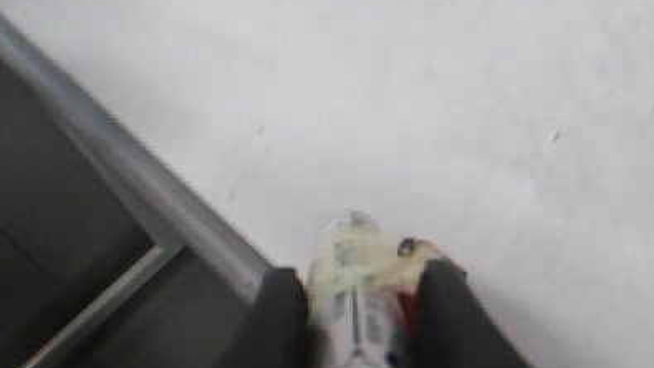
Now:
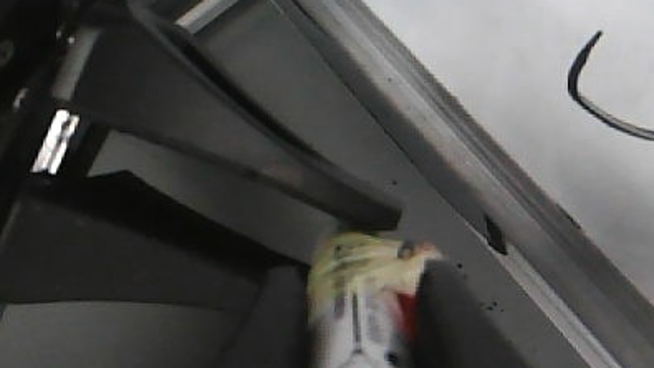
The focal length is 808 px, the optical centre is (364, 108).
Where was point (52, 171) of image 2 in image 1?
moved
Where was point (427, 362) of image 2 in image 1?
on the gripper
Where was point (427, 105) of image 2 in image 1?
hidden
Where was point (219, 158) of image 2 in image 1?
moved
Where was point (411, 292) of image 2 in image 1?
on the gripper
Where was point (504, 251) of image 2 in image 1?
out of view
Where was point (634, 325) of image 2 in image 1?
out of view
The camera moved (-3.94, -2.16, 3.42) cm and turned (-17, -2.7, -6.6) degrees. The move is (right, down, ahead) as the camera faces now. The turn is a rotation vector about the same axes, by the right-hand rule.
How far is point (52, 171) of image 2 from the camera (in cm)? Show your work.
Same point in image 1: it moved, so can't triangulate
Estimated depth ≈ 15.9 cm
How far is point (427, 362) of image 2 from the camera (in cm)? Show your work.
Same point in image 1: it moves with the camera, so can't triangulate
Estimated depth ≈ 9.1 cm
